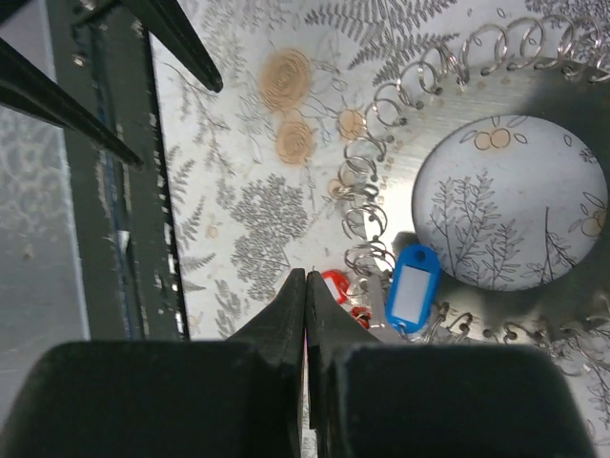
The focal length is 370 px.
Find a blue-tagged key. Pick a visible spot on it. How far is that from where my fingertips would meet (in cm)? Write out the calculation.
Where the fingertips would meet: at (306, 280), depth ~ 14.9 cm
Blue-tagged key: at (417, 266), depth ~ 19.5 cm
Ahead = object depth - fingertip depth = 19.5 - 14.9 = 4.6 cm
Right of the fingertips ~ 5.8 cm
Down from the fingertips ~ -0.1 cm
Distance = sqrt(ahead**2 + right**2 + down**2) = sqrt(4.6**2 + 5.8**2 + (-0.1)**2) = 7.4 cm
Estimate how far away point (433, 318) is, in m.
0.204
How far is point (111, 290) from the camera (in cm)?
32.6
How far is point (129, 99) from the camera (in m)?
0.308
